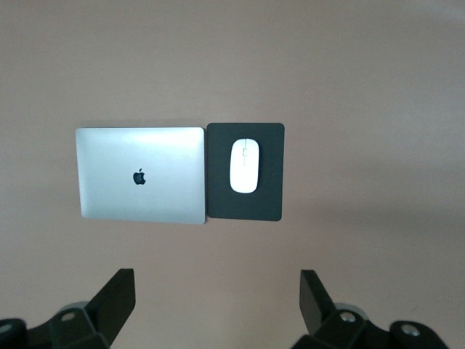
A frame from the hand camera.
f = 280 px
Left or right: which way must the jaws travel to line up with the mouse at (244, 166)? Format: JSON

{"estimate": "right"}

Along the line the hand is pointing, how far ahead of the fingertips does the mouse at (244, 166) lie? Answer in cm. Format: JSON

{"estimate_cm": 43.6}

